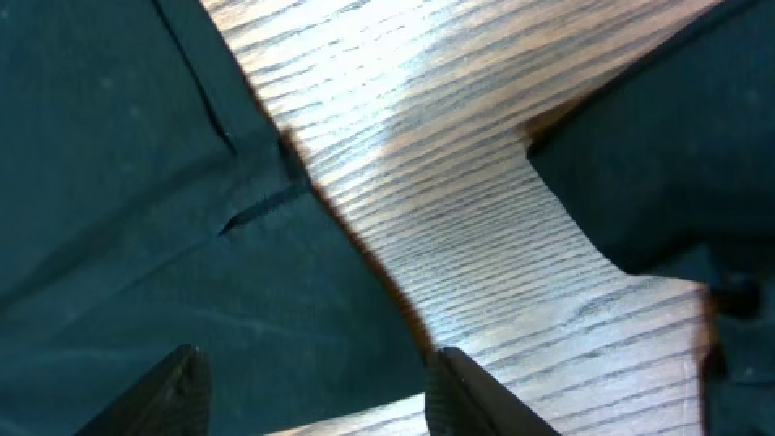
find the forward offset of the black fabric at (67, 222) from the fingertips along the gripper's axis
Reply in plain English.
The fingertips would draw level with the black fabric at (67, 222) after a forward move of 13.8 centimeters.
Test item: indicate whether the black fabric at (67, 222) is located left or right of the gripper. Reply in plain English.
In this image, the black fabric at (67, 222) sits on the gripper's left.
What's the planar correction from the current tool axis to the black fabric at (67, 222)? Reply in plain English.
To line the gripper up with the black fabric at (67, 222) in its own frame, it should move 11.5 centimeters left and 4.6 centimeters down.
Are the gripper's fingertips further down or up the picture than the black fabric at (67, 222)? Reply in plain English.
The gripper's fingertips are further down in the picture.
